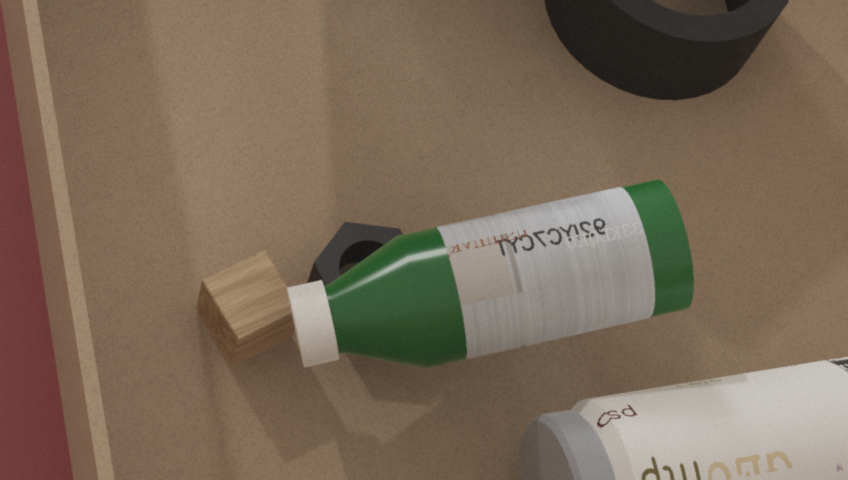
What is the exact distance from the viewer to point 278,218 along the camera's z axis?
651 millimetres

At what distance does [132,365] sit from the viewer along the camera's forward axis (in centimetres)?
61.0

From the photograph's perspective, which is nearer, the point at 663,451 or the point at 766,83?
the point at 663,451

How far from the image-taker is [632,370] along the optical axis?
653mm

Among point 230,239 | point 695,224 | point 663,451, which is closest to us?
point 663,451

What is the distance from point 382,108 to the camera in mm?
684

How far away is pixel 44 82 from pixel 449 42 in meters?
0.23

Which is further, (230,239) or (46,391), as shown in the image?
(230,239)

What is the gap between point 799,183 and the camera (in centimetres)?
71.2

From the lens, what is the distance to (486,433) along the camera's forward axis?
0.63 metres

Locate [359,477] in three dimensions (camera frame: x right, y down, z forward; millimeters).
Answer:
(-25, 90, 609)

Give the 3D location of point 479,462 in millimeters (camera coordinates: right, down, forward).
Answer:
(22, 86, 622)

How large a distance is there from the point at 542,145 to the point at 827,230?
0.432 feet

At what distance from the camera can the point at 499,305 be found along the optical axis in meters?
0.57

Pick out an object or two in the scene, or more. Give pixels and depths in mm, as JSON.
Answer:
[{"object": "bottle", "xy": [504, 281], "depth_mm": 574}]

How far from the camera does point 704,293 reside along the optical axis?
67.6cm

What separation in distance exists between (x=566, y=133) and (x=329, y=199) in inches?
4.42

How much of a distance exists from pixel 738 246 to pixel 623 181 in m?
0.06
